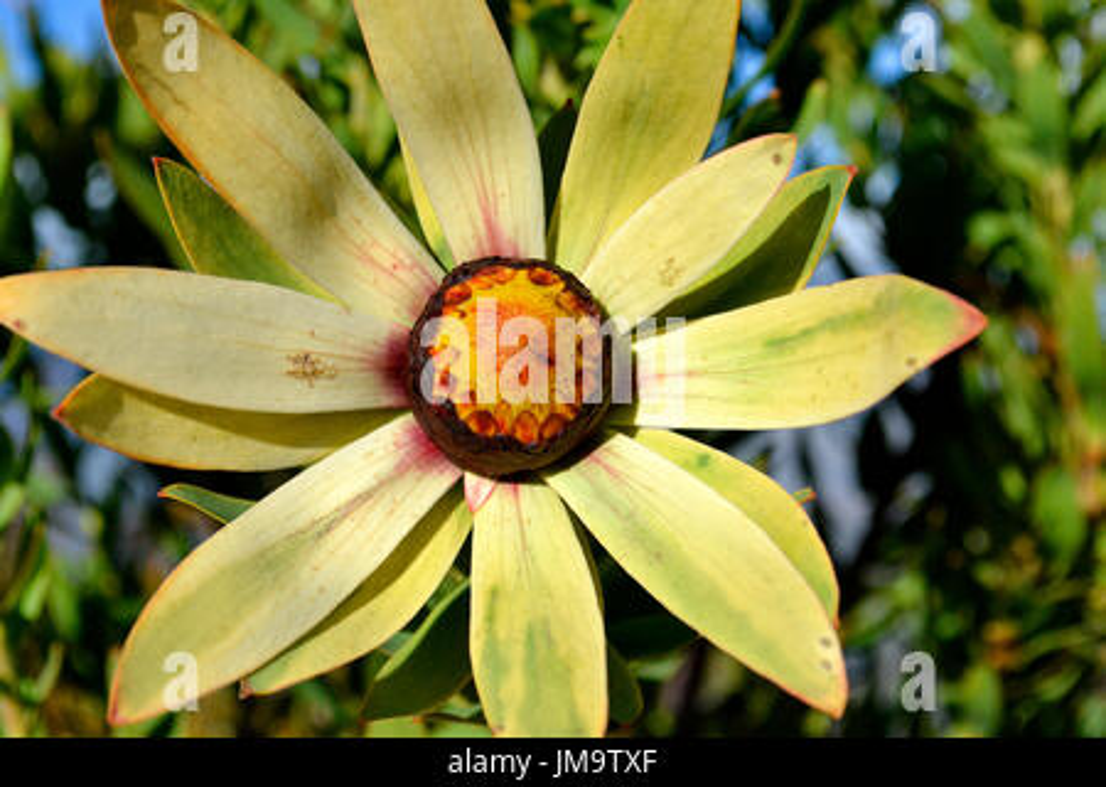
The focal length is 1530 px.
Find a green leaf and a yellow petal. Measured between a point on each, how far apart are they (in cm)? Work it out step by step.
Green leaf: pixel (772, 247), depth ≈ 14.8 cm
Yellow petal: pixel (800, 355), depth ≈ 14.0 cm
Difference in the image plane ≈ 1.1 cm
Depth difference = 14.8 - 14.0 = 0.8 cm
Total distance = sqrt(difference in the image plane^2 + depth difference^2) = sqrt(1.1^2 + 0.8^2) = 1.4 cm
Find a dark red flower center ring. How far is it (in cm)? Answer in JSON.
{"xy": [509, 365], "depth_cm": 13.9}
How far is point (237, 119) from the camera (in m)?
0.134
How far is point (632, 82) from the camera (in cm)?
14.3
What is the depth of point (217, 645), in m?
0.131
